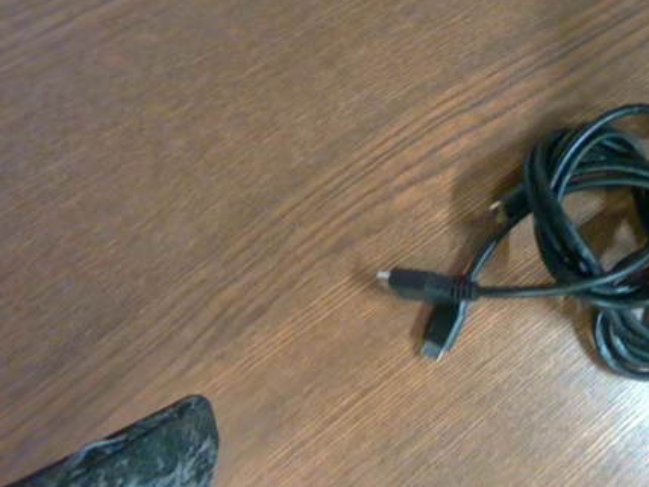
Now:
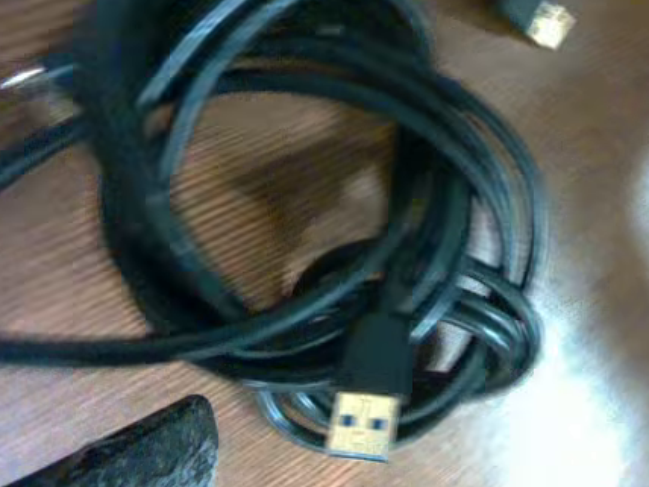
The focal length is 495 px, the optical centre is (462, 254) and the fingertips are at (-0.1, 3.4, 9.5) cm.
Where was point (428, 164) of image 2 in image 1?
out of view
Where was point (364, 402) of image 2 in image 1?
out of view
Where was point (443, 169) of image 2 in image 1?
out of view
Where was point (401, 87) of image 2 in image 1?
[638, 173]
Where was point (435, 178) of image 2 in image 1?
out of view
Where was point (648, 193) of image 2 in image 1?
out of view
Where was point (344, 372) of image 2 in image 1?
out of view
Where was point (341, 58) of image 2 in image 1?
[608, 169]
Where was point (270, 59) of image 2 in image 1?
[579, 176]
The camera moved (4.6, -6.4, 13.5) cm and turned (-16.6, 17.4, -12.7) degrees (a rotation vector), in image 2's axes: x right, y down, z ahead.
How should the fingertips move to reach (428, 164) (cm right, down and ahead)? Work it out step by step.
Same point in image 1: out of view, so can't triangulate
Depth ≈ 13.1 cm
Right of the camera = (x - centre x) * depth / focal length = (428 - 462) * 13.1 / 495 = -0.9 cm
Down from the camera = (y - centre y) * depth / focal length = (164 - 254) * 13.1 / 495 = -2.4 cm
From the fingertips = (right, down, depth) - fingertips = (-0.9, -2.4, 13.1) - (-0.1, 3.4, 9.5) = (-0.8, -5.8, 3.6) cm
Would closing now pinch that exact spot? no
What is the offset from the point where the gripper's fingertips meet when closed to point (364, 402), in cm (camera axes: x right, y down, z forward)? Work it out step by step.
Same point in image 1: out of view, so can't triangulate
Depth ≈ 9.9 cm
Right of the camera = (x - centre x) * depth / focal length = (364 - 462) * 9.9 / 495 = -2.0 cm
Down from the camera = (y - centre y) * depth / focal length = (402 - 254) * 9.9 / 495 = 3.0 cm
From the fingertips = (right, down, depth) - fingertips = (-2.0, 3.0, 9.9) - (-0.1, 3.4, 9.5) = (-1.9, -0.4, 0.4) cm
Would closing now pinch that exact spot? maybe
